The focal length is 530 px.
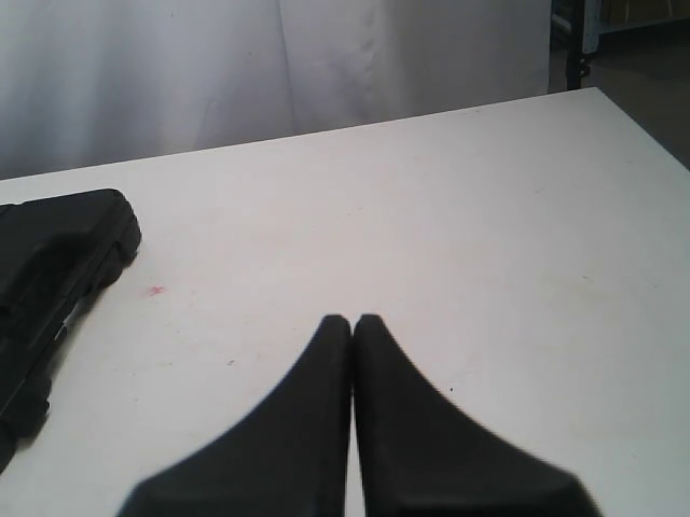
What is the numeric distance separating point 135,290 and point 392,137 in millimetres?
355

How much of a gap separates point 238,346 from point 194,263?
5.17 inches

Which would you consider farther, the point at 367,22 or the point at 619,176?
the point at 367,22

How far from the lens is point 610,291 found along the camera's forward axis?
38.1 cm

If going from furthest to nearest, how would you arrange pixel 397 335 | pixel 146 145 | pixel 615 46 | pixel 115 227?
pixel 615 46 > pixel 146 145 > pixel 115 227 > pixel 397 335

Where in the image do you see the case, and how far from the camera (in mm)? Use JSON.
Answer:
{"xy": [54, 260], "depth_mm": 450}

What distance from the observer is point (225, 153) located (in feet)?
2.31

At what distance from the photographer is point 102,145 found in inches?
36.37

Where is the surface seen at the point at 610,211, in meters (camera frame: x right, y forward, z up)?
(0.230, 0.461, 0.021)

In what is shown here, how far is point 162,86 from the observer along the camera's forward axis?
0.88 meters

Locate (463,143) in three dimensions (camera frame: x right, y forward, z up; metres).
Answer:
(0.138, 0.618, 0.107)

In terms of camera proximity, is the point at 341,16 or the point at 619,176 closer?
the point at 619,176

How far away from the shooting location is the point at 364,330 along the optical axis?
108 millimetres

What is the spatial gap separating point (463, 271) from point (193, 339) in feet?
0.71

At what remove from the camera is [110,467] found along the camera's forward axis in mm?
324

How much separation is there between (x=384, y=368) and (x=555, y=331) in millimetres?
303

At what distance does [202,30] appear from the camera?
2.774 feet

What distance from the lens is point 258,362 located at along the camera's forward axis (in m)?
0.38
